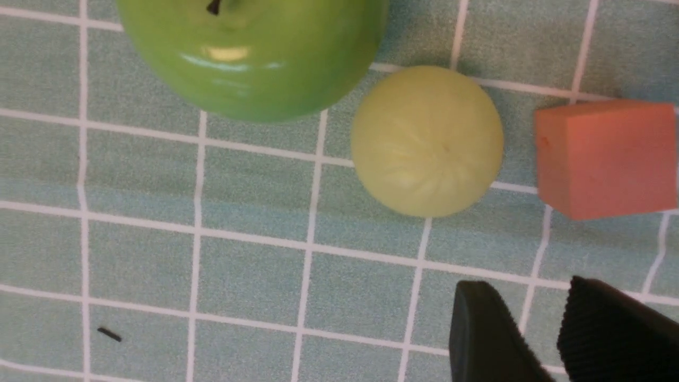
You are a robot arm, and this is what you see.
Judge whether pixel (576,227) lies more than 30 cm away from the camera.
no
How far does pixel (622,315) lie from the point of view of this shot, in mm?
98 mm
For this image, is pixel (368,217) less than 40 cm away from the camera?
yes
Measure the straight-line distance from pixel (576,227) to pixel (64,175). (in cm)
21.3 cm
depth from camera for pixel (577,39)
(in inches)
7.2 in
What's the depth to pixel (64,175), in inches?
7.9 in
